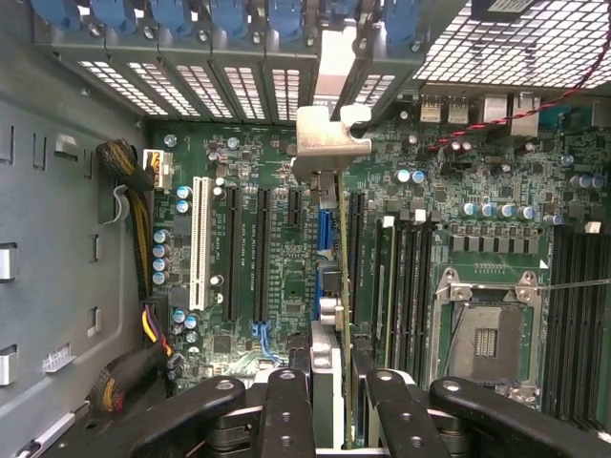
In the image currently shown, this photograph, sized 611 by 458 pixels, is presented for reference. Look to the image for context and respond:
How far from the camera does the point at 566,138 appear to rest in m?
0.257

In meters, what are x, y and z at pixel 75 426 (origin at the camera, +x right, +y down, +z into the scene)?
(-0.106, 0.089, 0.172)

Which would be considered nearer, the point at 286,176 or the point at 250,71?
the point at 250,71

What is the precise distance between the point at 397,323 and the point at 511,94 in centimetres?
16.1

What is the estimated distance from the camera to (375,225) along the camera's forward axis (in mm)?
254

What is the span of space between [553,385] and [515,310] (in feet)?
0.201

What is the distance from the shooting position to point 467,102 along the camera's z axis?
0.779 ft

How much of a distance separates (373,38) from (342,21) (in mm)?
14

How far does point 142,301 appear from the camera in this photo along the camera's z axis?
23.5 centimetres

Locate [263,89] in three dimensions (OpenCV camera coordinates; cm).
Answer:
(-2.0, -7.0, 18.2)

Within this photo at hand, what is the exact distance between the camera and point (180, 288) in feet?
0.819

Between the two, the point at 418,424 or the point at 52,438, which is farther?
the point at 52,438

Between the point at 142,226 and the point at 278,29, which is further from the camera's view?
the point at 142,226

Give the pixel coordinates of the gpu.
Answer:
(345, 286)

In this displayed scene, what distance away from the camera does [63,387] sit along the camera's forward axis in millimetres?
171

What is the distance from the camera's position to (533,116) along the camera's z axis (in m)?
0.226

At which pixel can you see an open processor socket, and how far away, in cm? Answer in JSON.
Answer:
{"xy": [487, 335], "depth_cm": 25.9}

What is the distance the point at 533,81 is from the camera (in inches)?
8.29

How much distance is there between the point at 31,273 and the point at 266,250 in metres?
0.132
